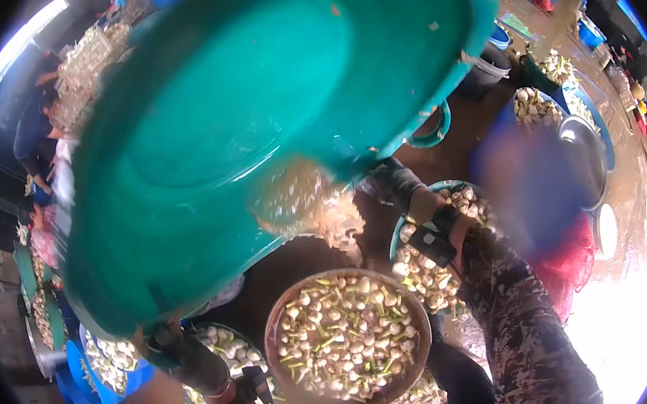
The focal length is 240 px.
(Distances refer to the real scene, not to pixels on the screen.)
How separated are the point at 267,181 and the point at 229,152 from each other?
0.121 meters

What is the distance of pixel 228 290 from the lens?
2.687 ft

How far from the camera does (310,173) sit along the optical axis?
1.697ft

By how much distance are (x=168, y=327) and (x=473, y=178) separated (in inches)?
48.71

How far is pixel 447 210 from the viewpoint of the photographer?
1.067ft

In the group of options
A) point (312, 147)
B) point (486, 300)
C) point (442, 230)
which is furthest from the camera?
point (312, 147)

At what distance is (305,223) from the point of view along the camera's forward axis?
0.536m

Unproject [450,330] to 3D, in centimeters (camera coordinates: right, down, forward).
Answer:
(58.8, 59.4, 87.2)

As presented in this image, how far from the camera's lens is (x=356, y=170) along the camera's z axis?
515mm

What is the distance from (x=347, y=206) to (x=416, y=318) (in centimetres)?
57.3

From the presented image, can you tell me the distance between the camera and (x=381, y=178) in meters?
0.442

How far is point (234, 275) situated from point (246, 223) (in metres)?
0.109

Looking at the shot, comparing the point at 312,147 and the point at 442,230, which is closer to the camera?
the point at 442,230

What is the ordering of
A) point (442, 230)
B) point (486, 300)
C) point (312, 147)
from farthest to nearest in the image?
point (312, 147) > point (442, 230) > point (486, 300)

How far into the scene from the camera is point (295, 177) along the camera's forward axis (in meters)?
0.511

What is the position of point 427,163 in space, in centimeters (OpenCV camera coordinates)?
(52.4, -19.9, 111.2)

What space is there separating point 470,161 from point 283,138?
101.6cm

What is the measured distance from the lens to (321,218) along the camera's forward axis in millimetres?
569

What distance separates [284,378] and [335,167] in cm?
85.6

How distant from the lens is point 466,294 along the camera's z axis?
26.8 centimetres

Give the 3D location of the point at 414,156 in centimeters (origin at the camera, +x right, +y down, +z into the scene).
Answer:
(45.1, -22.9, 111.0)

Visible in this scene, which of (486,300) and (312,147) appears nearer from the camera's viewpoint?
(486,300)
